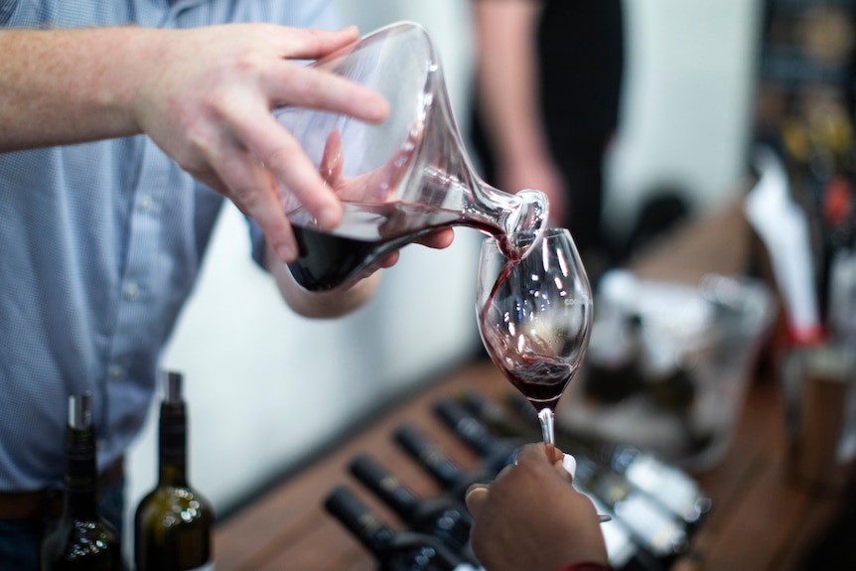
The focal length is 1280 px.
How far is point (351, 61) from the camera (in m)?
0.919
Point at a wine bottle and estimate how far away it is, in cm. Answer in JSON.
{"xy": [417, 507], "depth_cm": 123.4}
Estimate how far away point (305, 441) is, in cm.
180.1
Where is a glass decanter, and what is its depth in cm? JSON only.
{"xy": [393, 165], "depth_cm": 89.4}
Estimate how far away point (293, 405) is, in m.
1.770
